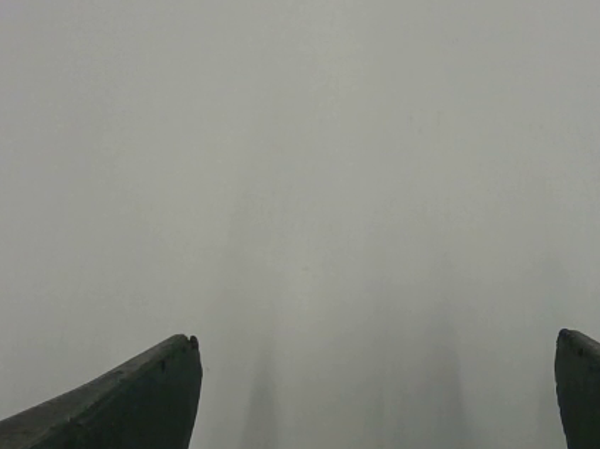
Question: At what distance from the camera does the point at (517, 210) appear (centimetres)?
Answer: The point at (517, 210) sits about 23.0 cm away.

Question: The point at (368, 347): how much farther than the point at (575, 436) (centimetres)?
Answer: My estimate is 8.5 cm.

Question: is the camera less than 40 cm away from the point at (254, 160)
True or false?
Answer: true

